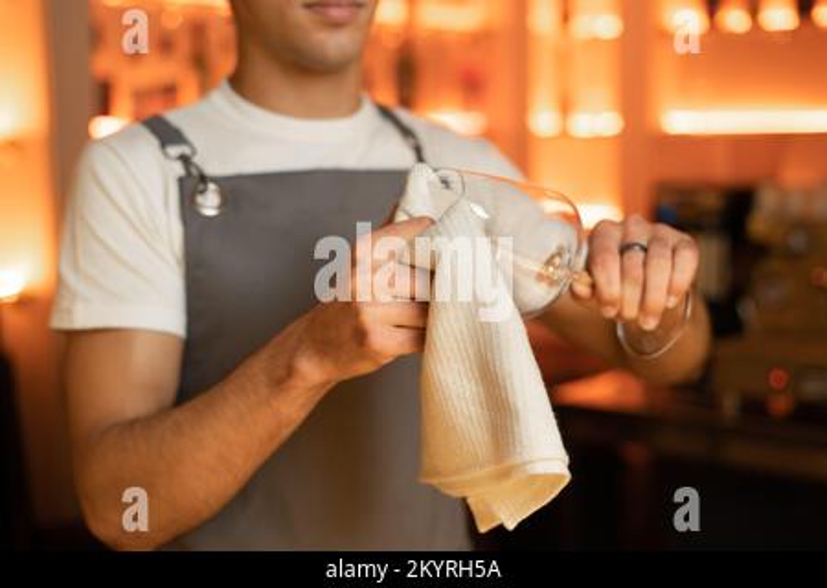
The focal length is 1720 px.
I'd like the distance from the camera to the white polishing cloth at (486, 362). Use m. 1.356 metres
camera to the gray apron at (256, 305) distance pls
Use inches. 65.9 inches
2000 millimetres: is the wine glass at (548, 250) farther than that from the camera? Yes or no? no
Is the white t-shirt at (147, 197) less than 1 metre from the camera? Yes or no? no
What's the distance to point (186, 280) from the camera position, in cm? 164.3 centimetres
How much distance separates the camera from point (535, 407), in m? 1.348 metres
